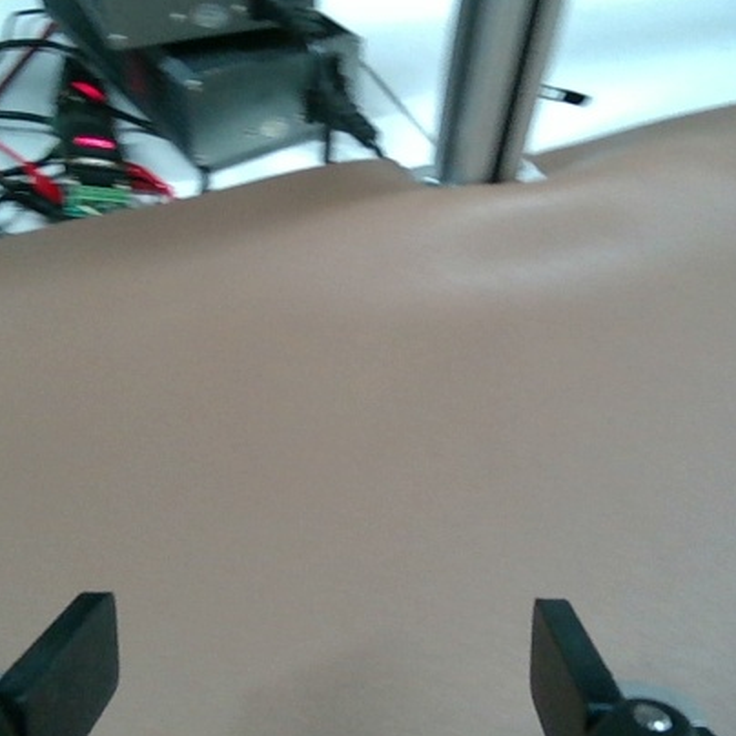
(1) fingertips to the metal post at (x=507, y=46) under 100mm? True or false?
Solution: false
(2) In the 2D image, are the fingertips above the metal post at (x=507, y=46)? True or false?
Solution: false
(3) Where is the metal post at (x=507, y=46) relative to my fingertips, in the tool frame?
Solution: right by 77mm / up by 205mm / forward by 195mm
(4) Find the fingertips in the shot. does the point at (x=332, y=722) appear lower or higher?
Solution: lower
